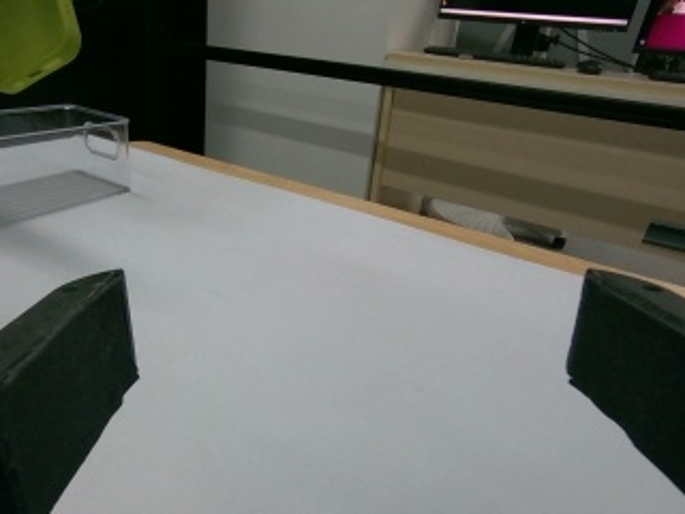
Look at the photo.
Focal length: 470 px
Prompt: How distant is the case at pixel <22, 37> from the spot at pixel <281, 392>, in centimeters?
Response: 30.6

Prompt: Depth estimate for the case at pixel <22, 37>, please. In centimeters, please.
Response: 31.1

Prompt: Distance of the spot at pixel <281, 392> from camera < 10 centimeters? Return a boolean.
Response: False

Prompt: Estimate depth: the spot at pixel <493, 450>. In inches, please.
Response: 8.7

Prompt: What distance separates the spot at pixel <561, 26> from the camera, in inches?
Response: 61.3

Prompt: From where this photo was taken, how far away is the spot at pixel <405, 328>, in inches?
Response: 12.0

